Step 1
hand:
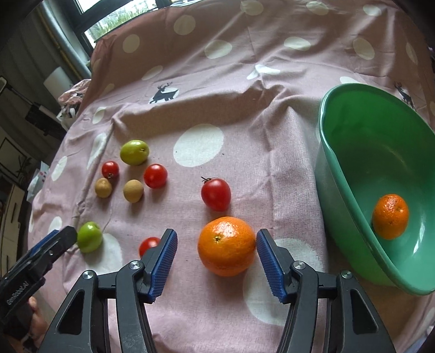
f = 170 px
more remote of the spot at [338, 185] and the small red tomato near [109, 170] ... the small red tomato near [109, 170]
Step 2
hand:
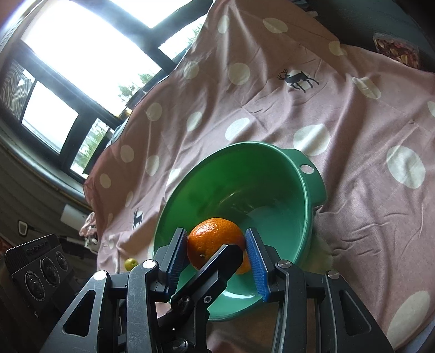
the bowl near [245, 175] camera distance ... 0.240 m
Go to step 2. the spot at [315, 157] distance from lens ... 0.213 m
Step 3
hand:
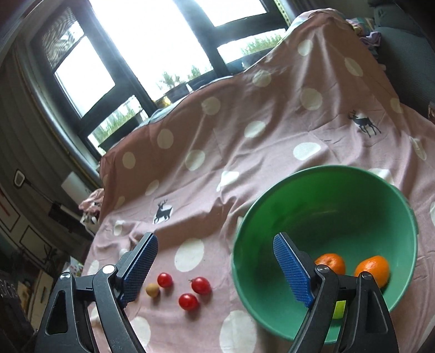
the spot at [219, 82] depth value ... 0.538 m
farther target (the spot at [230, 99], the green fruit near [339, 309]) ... the spot at [230, 99]
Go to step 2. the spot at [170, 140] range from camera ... 0.516 m
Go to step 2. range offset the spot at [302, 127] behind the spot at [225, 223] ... 0.137 m
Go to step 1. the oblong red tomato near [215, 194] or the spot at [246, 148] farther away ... the spot at [246, 148]
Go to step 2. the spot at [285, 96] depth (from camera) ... 0.330 m
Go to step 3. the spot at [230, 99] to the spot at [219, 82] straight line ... 0.090 m
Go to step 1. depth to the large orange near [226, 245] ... 0.104 m
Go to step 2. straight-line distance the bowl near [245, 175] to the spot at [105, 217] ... 0.760 m
